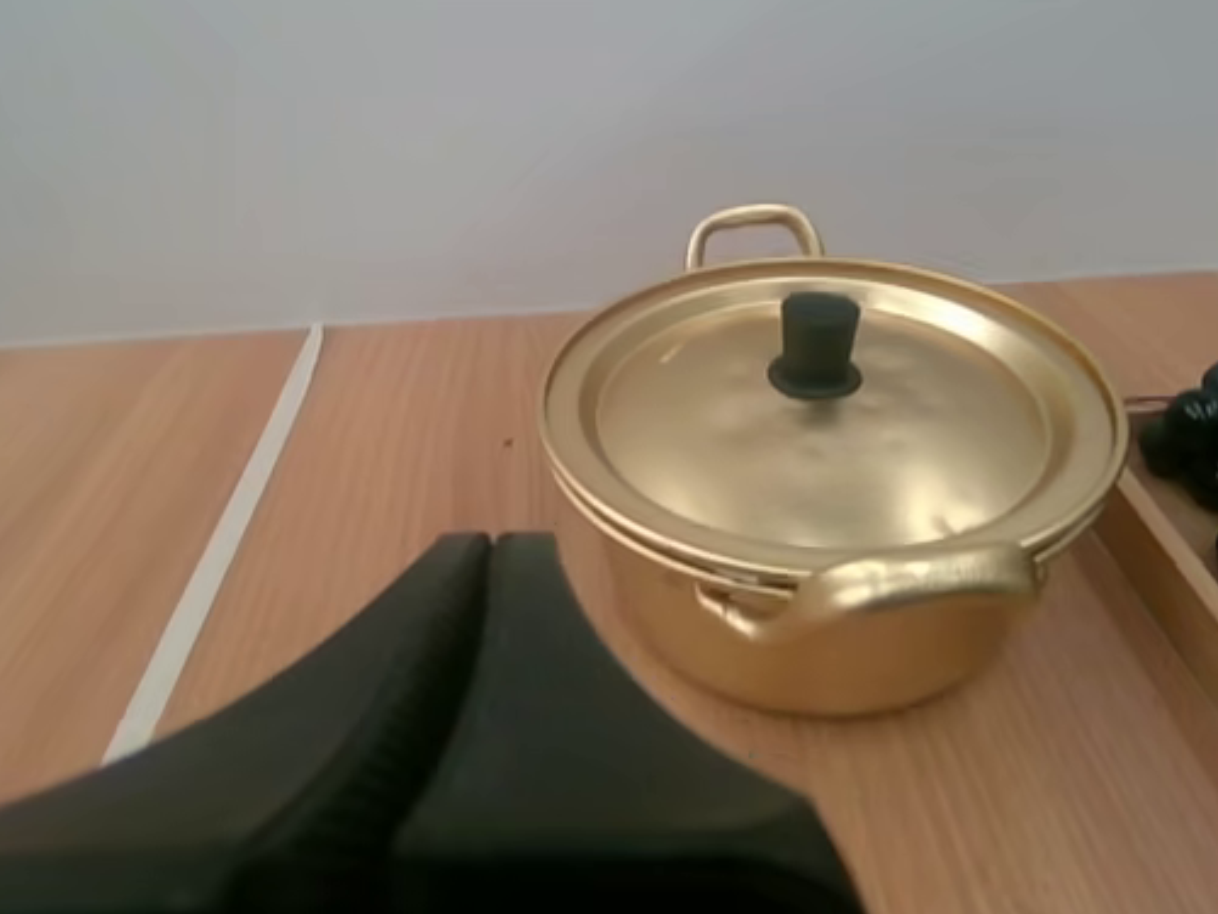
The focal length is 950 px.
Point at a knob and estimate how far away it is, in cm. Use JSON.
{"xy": [815, 343], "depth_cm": 27.6}
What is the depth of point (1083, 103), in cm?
45.7
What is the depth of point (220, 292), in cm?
49.7
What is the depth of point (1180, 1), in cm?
43.3
